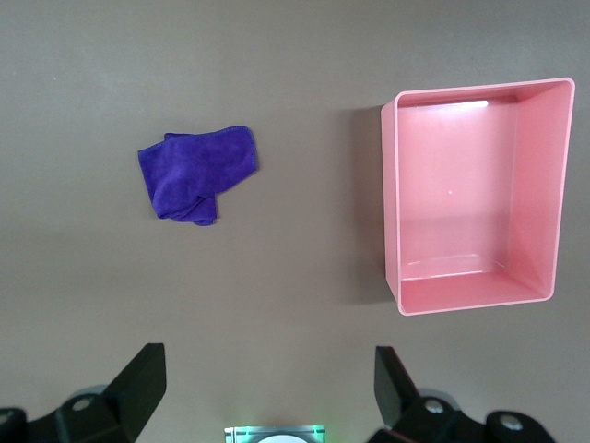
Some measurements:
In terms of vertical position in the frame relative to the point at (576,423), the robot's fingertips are further up.
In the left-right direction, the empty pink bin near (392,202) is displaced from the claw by 15 cm right.
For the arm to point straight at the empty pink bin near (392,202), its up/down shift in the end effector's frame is 5 cm up.
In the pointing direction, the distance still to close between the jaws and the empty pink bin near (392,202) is 37 cm.
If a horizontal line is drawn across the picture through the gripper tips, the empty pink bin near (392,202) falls above it.
